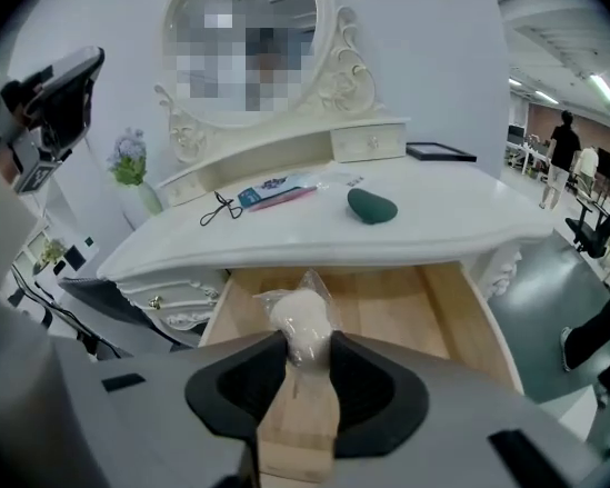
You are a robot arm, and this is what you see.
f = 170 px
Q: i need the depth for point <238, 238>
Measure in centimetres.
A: about 19.4 centimetres
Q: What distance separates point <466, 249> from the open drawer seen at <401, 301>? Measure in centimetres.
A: about 13.0 centimetres
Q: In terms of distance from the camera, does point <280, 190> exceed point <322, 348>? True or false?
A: true
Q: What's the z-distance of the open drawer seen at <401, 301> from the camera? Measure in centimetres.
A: about 21.2 centimetres
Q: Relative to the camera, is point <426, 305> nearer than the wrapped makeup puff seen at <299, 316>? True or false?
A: false
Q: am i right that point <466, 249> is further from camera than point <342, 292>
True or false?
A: false
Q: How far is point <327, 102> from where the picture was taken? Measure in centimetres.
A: about 36.4 centimetres
